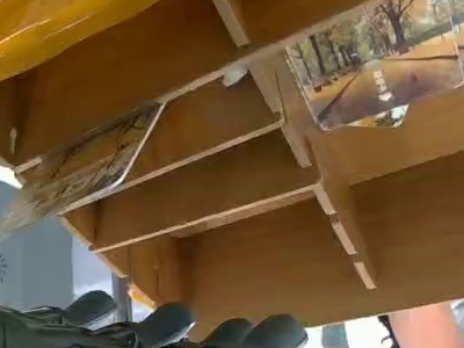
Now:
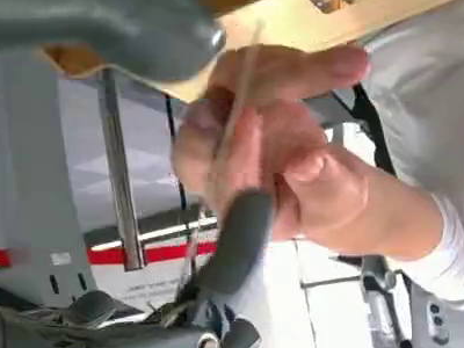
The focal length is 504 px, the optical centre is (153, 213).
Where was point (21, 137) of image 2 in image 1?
[33, 274]
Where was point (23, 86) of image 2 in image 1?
[41, 224]
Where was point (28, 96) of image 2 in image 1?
[44, 234]
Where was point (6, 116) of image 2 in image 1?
[21, 253]
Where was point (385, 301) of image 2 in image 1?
out of view
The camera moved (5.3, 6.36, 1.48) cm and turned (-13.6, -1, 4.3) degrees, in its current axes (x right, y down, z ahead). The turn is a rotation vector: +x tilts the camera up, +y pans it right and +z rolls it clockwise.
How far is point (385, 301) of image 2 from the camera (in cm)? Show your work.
Same point in image 1: out of view, so can't triangulate
Depth by eye: about 184.3 cm
